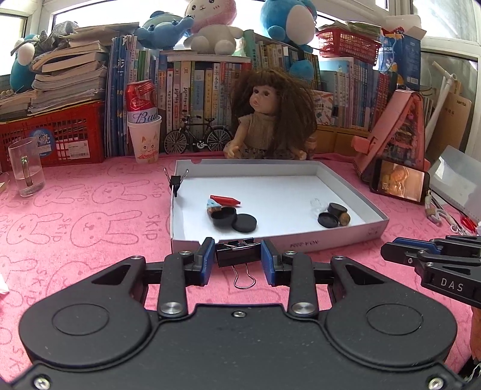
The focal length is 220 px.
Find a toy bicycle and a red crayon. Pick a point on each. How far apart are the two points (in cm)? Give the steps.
Toy bicycle: pixel (216, 137), depth ≈ 55.4 cm
Red crayon: pixel (231, 202), depth ≈ 33.5 cm
Gap in the image plane ≈ 15.7 cm
Depth gap = 55.4 - 33.5 = 21.9 cm
Distance = sqrt(gap in the image plane^2 + depth gap^2) = sqrt(15.7^2 + 21.9^2) = 26.9 cm
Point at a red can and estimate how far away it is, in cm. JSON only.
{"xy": [141, 99], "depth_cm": 39.5}
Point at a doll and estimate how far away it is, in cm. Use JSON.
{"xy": [271, 103], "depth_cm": 44.9}
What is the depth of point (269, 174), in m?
0.46
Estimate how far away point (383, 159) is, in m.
0.43
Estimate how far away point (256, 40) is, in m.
0.51
